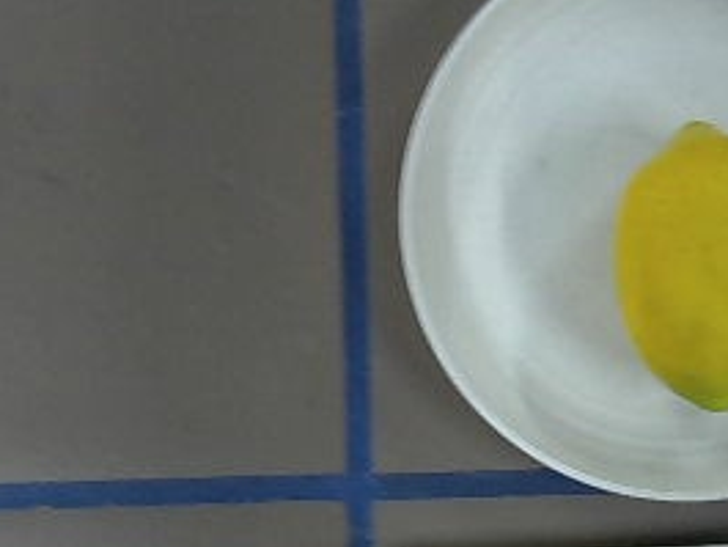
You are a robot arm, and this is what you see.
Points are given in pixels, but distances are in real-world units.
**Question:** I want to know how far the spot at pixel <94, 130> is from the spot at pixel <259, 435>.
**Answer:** ~12.5 cm

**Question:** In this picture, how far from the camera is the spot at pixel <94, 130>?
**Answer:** It's about 47.0 cm away.

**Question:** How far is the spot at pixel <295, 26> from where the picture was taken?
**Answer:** 47.1 cm.

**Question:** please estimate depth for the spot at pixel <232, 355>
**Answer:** About 46.6 cm.

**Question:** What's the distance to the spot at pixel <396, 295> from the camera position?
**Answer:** Around 46.6 cm.

